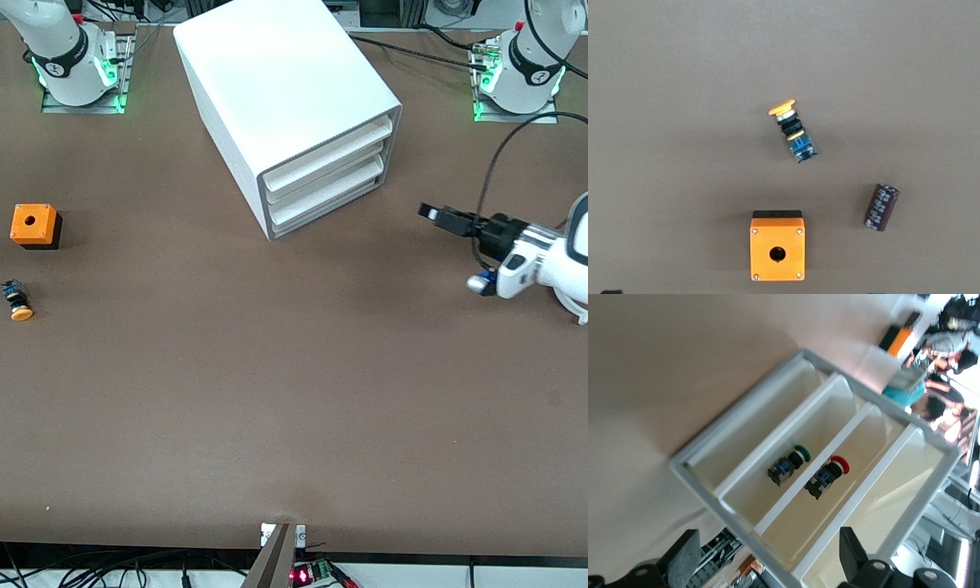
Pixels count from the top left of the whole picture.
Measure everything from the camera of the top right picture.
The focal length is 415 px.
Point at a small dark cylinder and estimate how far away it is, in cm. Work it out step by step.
Pixel: (881, 205)
Opposite edges: (872, 229), (889, 185)
Size in pixels = √((889 − 872)² + (229 − 185)²) = 47 px
Physical size ≈ 6.6 cm
Distance from the camera = focal length × physical size ÷ size in pixels = 415 × 6.6 ÷ 47 = 58.3 cm
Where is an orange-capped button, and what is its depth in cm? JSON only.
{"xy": [794, 132], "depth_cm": 54.2}
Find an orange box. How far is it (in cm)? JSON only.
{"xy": [776, 249], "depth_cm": 55.8}
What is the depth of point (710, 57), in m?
0.55
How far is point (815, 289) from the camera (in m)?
0.63
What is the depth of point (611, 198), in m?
0.60
